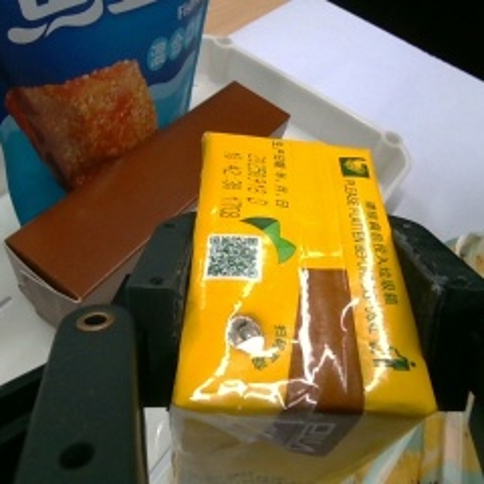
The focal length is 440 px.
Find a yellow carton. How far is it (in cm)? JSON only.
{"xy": [303, 390], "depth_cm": 7.0}
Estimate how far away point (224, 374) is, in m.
0.071
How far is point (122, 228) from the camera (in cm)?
21.1
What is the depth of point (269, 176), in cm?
10.0
